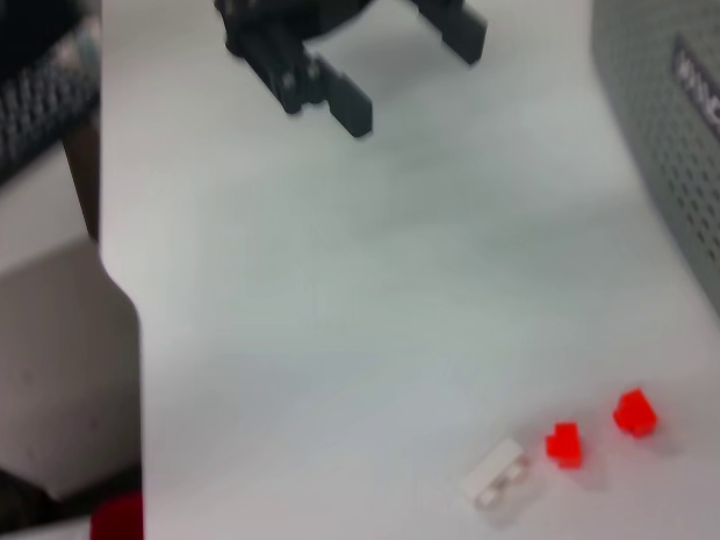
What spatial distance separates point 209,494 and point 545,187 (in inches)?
9.48

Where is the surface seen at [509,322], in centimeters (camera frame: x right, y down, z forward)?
(7.6, 2.7, 35.7)

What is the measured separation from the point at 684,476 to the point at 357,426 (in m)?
0.15

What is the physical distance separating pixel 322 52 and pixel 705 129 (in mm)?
280

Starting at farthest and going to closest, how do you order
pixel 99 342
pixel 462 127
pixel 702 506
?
1. pixel 99 342
2. pixel 462 127
3. pixel 702 506

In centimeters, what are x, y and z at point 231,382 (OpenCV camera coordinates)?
(-6.7, 5.9, 37.1)

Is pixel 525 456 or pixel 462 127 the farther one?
pixel 462 127

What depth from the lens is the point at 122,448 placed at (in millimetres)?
1091

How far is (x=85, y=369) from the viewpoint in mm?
913

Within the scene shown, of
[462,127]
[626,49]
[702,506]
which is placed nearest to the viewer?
[702,506]

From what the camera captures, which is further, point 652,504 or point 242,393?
point 242,393

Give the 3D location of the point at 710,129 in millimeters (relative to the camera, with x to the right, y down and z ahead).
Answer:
(142, -57, 287)

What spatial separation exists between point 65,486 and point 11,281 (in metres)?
0.50

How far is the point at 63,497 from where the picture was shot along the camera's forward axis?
114.7 cm

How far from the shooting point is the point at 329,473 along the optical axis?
13.20 inches

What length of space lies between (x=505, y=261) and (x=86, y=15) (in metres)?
0.60

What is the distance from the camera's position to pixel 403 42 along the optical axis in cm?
48.2

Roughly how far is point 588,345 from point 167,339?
8.80 inches

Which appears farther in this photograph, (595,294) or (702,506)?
(595,294)

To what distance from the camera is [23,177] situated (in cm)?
79.0

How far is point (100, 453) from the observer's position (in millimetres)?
1083

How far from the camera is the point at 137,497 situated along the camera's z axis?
819mm

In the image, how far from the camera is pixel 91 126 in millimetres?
796
